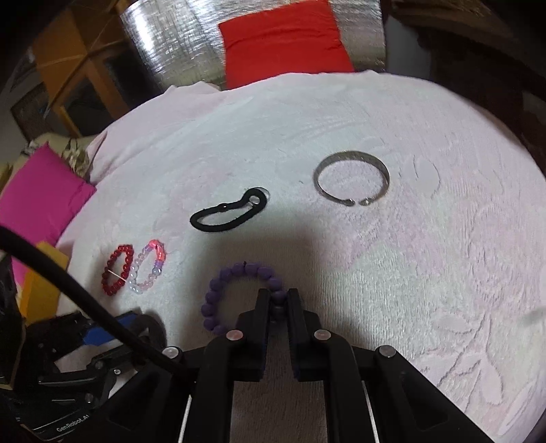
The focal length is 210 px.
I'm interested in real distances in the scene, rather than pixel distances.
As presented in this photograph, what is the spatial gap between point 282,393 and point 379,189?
0.522 ft

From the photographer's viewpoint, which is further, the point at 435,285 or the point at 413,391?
the point at 435,285

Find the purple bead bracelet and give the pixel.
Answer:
(244, 296)

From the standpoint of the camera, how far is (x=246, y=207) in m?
0.17

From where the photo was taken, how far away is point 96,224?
25.7 cm

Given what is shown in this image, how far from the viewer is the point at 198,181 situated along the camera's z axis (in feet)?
0.71

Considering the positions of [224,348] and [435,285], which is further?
[435,285]

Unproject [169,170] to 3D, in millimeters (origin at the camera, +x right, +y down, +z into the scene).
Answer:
(-148, -96, 254)

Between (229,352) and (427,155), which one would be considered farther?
(427,155)

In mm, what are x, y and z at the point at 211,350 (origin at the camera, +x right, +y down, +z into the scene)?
(-24, 41, 68)

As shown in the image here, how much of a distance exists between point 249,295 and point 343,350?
0.08 m

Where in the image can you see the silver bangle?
[351, 182]

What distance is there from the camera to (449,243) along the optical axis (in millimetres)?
113

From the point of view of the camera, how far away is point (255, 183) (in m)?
0.19

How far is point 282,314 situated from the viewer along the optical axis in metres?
0.12

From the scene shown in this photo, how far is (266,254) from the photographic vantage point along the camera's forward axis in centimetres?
14.5

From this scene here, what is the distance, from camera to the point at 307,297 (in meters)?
0.12

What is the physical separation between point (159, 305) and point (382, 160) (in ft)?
0.76

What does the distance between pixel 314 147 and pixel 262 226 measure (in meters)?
0.10
